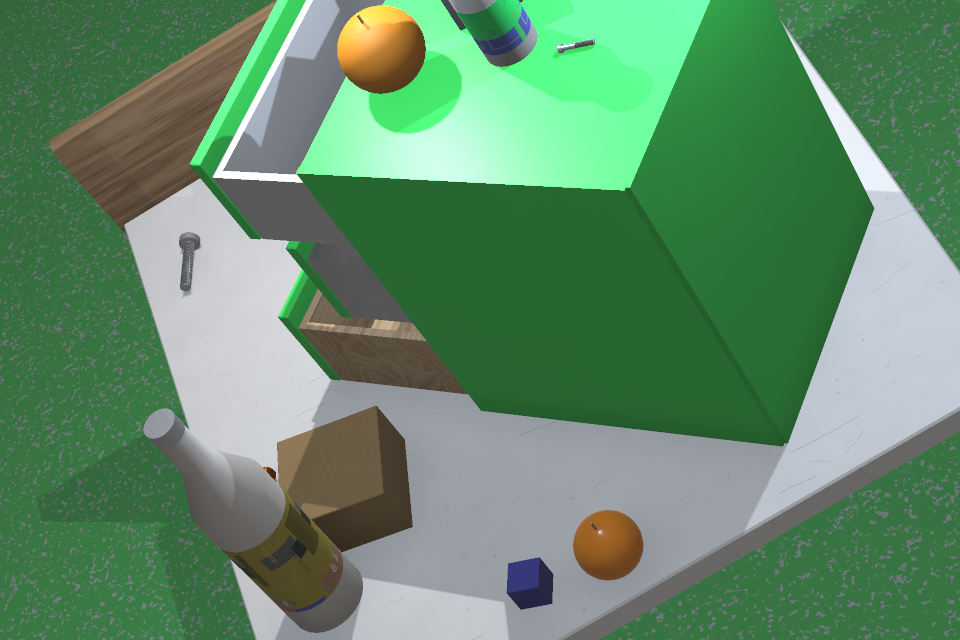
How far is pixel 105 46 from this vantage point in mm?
4011

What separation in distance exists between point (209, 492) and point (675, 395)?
1.356 feet

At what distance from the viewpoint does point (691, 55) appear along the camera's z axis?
1824 millimetres

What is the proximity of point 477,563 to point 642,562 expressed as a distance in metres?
0.17

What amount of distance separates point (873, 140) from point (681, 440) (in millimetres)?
1157

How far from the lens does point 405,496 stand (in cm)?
216.1

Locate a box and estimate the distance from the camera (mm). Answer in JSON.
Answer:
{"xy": [349, 478], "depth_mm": 2135}

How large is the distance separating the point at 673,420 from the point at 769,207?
224mm

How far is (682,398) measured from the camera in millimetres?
2017

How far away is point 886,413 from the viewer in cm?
199.5

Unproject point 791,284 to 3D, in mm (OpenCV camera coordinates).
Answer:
(271, -31, 2003)

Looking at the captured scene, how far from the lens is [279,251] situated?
2.45 meters

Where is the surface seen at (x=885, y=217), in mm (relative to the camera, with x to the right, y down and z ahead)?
(373, -94, 2122)

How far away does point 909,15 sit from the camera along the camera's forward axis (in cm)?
322.5

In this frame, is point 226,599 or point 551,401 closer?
point 551,401

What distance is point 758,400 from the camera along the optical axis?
1974 mm

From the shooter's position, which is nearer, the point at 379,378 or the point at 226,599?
the point at 379,378

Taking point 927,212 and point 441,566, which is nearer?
point 441,566
